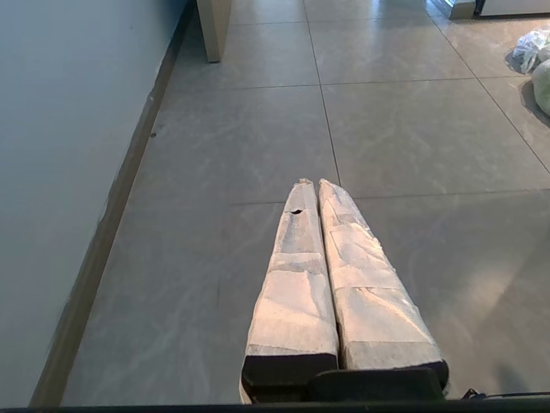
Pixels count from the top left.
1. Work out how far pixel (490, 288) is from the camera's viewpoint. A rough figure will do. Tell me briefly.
Pixel (490, 288) sits about 0.81 m away.
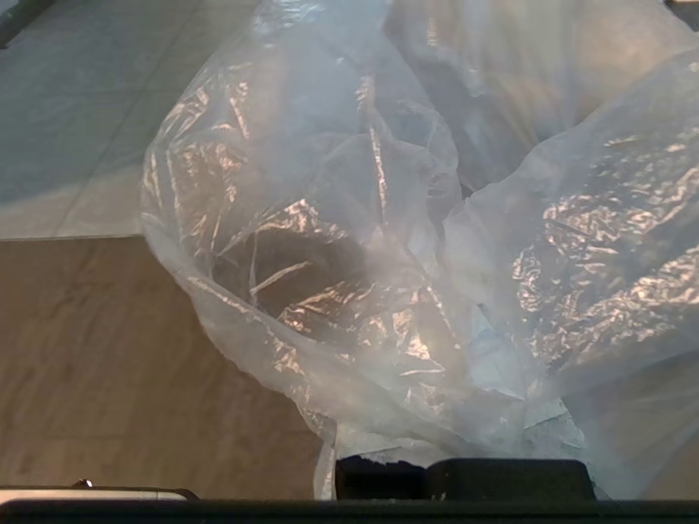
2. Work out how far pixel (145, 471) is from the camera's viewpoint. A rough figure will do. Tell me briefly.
Pixel (145, 471) sits about 0.72 m away.
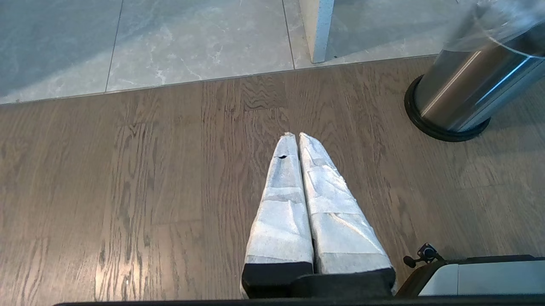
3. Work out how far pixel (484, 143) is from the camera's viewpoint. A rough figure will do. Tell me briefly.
Pixel (484, 143) sits about 0.75 m away.
